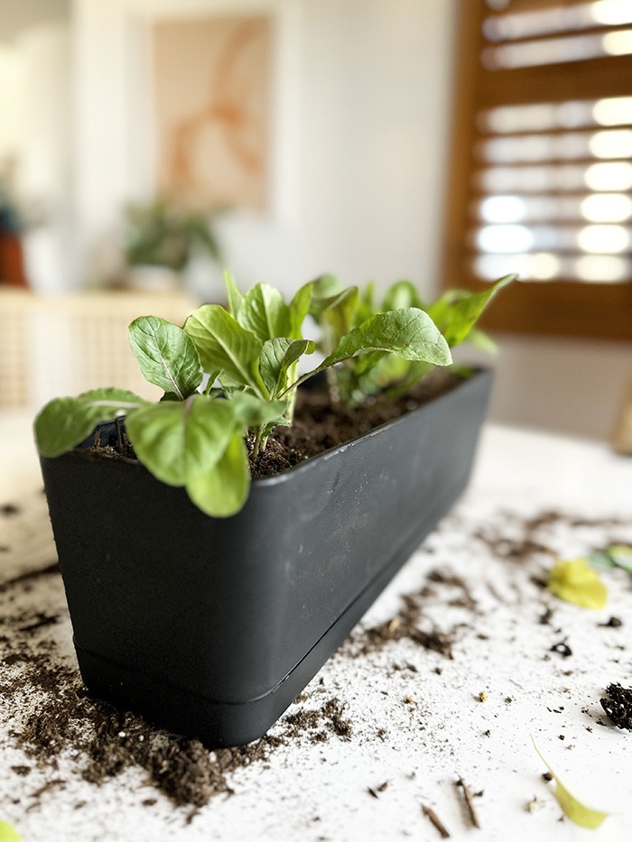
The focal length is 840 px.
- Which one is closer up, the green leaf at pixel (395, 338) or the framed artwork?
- The green leaf.
